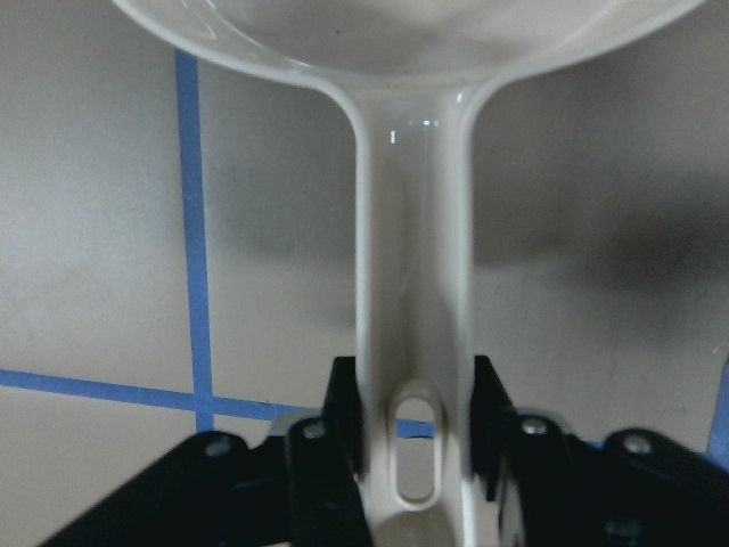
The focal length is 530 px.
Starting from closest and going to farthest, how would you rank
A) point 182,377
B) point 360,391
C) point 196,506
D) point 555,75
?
1. point 196,506
2. point 360,391
3. point 555,75
4. point 182,377

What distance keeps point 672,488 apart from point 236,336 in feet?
0.64

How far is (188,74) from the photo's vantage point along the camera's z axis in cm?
22.0

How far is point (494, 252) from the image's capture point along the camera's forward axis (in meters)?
0.22

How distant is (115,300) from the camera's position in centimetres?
25.1

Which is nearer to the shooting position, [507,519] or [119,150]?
[507,519]

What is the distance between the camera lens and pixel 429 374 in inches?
6.09

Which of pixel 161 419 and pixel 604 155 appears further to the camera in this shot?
pixel 161 419

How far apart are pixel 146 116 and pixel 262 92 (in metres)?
0.05

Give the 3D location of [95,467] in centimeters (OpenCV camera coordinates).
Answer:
(-14.5, 10.3, 27.6)

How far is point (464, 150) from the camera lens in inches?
6.03

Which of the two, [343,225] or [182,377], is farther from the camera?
[182,377]

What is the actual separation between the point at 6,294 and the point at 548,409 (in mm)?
262

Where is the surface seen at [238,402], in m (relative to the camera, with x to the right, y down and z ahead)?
(-0.065, 0.063, 0.256)

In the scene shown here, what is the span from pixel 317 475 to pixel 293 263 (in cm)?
14.9

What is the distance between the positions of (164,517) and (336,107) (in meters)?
0.17

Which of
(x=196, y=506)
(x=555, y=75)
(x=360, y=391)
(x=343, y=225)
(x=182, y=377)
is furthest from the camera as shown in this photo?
(x=182, y=377)

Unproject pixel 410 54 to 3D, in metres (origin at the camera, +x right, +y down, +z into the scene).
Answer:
(0.014, -0.081, 0.199)

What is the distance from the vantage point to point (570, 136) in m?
0.21

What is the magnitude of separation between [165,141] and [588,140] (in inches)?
6.86

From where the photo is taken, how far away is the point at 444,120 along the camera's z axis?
154mm

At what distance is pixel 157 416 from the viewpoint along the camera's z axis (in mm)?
264

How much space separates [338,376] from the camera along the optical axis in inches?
5.52
